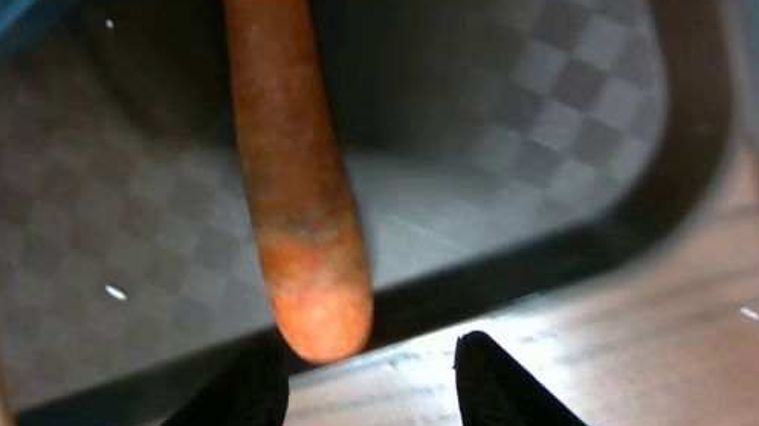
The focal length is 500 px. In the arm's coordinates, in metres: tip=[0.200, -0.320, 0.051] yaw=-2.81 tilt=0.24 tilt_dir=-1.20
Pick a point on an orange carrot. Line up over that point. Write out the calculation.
Orange carrot: at (298, 191)
Where the gripper would land: (362, 286)
Error right in the image ≈ -0.017 m
Error up in the image ≈ 0.026 m
Image right, in the arm's axes = (cos(yaw), sin(yaw)) = (cos(-2.81), sin(-2.81)) = (-0.946, -0.326)
Image up, in the arm's axes = (-sin(yaw), cos(yaw)) = (0.326, -0.946)
Move = error right × image right + error up × image up = -0.017 × (-0.946, -0.326) + 0.026 × (0.326, -0.946) = (0.025, -0.019) m
Target = tip + move = (0.200, -0.320) + (0.025, -0.019) = (0.225, -0.339) m
Length of the move = √(0.025² + (-0.019)²) = 0.031 m
Already lined up (within 0.02 m)? 0.031 ≥ 0.02, so no
